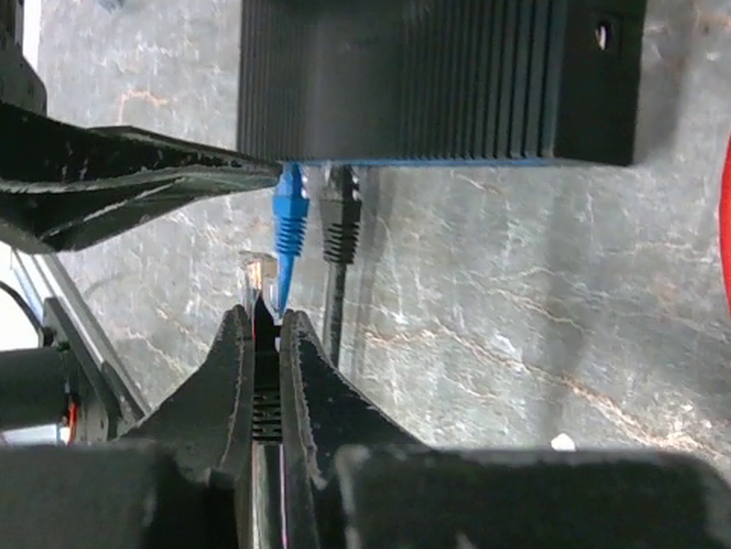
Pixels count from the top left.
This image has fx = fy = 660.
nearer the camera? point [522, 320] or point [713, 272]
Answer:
Point [713, 272].
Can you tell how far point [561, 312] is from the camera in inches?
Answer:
Roughly 6.8 inches.
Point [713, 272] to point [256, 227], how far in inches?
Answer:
Roughly 7.4 inches.
